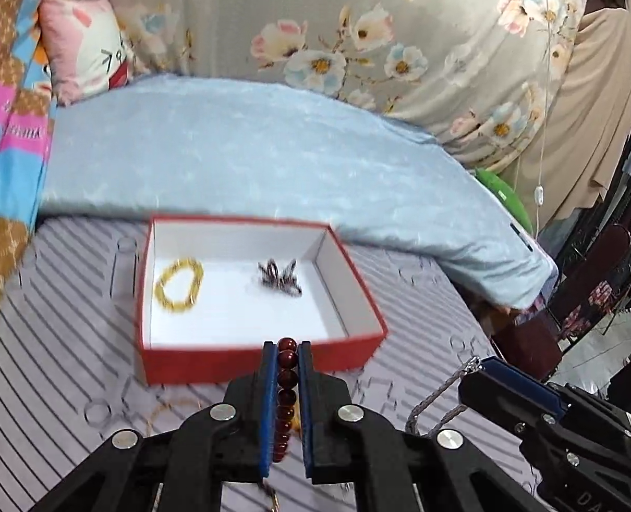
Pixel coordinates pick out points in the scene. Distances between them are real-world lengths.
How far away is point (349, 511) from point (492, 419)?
0.593ft

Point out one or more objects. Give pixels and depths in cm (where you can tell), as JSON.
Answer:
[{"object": "red box", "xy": [339, 353], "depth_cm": 29.2}, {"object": "pink pillow", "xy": [88, 49], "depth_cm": 56.5}, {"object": "yellow bead bracelet", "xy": [178, 286]}, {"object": "light blue quilt", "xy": [261, 158], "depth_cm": 59.7}, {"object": "dark red bead bracelet", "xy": [287, 398]}]

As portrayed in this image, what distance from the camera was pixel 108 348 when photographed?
255mm

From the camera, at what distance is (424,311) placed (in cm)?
44.3

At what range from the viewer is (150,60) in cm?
85.6

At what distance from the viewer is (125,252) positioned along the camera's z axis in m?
0.355

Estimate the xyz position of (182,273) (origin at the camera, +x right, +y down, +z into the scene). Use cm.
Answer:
(-15.8, 2.1, 35.9)

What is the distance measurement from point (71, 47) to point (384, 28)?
99.3cm

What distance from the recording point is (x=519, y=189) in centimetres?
118.2

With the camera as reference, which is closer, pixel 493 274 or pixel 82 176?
pixel 82 176

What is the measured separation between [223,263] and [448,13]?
1.192 m

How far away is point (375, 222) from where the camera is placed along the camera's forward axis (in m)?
0.535

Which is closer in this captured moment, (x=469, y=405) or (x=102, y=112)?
(x=469, y=405)

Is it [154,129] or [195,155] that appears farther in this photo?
[154,129]

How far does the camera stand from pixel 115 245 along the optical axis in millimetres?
358

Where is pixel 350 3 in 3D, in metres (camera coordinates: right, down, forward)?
(0.139, -0.851, 0.834)

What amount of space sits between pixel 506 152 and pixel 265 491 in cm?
141.4

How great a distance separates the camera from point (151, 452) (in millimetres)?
62
